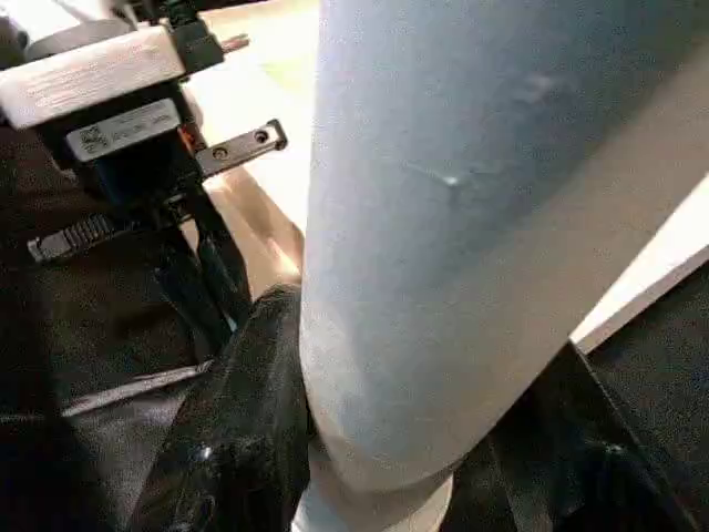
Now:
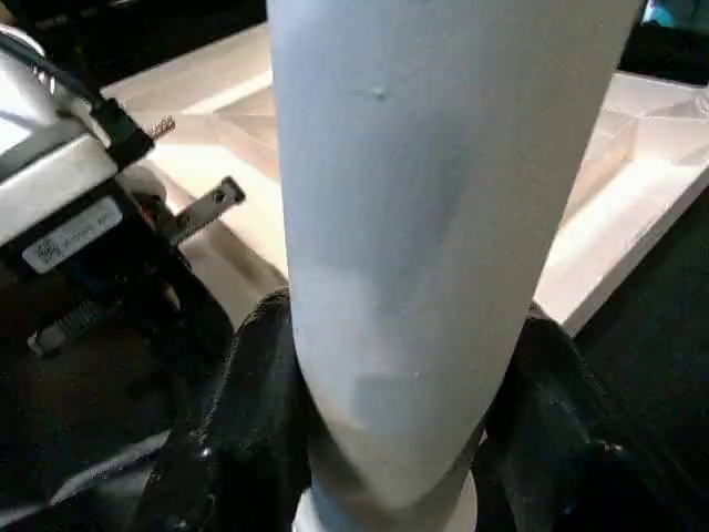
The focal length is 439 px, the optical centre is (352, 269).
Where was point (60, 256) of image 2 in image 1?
[105, 148]
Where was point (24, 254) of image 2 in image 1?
[69, 137]
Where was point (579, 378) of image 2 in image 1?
on the gripper
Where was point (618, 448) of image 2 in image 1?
on the gripper
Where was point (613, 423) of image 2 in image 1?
on the gripper
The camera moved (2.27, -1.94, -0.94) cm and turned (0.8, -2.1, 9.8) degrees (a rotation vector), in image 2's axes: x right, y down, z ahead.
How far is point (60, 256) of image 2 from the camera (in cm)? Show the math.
In image 1: (105, 148)
Lens distortion: small
Without the rotation = (105, 148) rotated by (-0.8, 2.1, -9.8) degrees = (110, 198)
Disparity in y = 198 - 256 = -58 px
Pixels from centre = 198 - 269 = -71 px
Depth = (focal length * move down - pixels from centre * move ahead) / disparity = (439 * (-1.94) - (-71) * (-0.94)) / (-58) = (-851.66 - 66.74) / (-58) = -918.4 / (-58) = 15.8 cm
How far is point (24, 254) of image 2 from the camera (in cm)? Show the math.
In image 1: (69, 137)
Lens distortion: small
Without the rotation = (69, 137) rotated by (-0.8, 2.1, -9.8) degrees = (75, 194)
Disparity in y = 194 - 254 = -60 px
Pixels from centre = 194 - 269 = -75 px
Depth = (focal length * move down - pixels from centre * move ahead) / disparity = (439 * (-1.94) - (-75) * (-0.94)) / (-60) = (-851.66 - 70.5) / (-60) = -922.16 / (-60) = 15.4 cm
